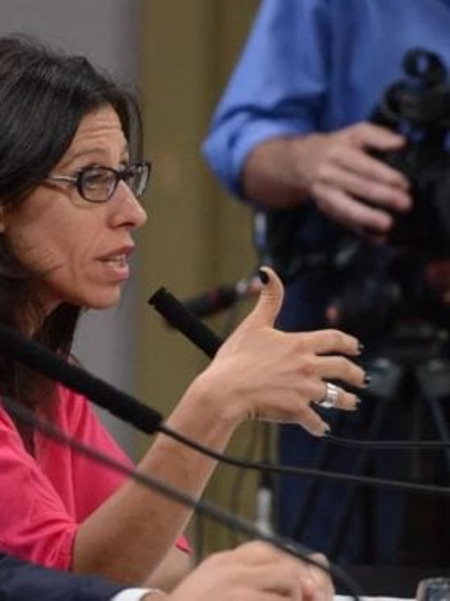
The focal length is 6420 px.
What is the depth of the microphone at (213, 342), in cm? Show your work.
Opposite edges: (151, 297), (449, 448)
Physical size across the line of sight ≈ 27.2 cm
Size in the image = sqrt((449 - 151)^2 + (448 - 297)^2) = 334 px
Distance from the camera = focal length * physical size / size in the image = 6420 * 27.2 / 334 = 522.8 cm
